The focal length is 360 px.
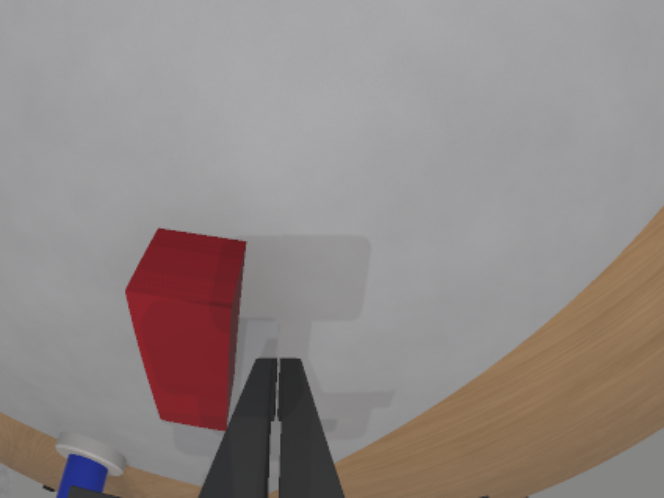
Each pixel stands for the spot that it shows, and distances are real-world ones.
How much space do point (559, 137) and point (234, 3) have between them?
0.125 meters

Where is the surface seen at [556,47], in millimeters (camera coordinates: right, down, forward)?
(80, -71, 97)

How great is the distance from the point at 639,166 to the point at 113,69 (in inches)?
8.70

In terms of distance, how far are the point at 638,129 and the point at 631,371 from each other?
10.72 inches

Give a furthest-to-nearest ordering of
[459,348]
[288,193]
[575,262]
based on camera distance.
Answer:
[459,348], [575,262], [288,193]

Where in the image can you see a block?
[188,323]

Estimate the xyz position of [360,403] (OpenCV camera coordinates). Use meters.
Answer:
(0.021, 0.105, 0.231)

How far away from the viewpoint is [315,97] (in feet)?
0.361

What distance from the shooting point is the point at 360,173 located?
12.8 centimetres

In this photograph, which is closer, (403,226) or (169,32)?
(169,32)

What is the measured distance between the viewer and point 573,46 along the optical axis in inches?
3.79

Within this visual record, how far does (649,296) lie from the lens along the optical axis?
0.609 ft

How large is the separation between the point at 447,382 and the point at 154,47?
0.786ft

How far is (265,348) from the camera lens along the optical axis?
0.618ft

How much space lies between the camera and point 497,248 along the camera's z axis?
152mm

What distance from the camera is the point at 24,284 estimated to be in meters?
0.153

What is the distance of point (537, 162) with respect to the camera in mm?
126

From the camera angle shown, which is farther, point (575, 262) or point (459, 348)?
point (459, 348)
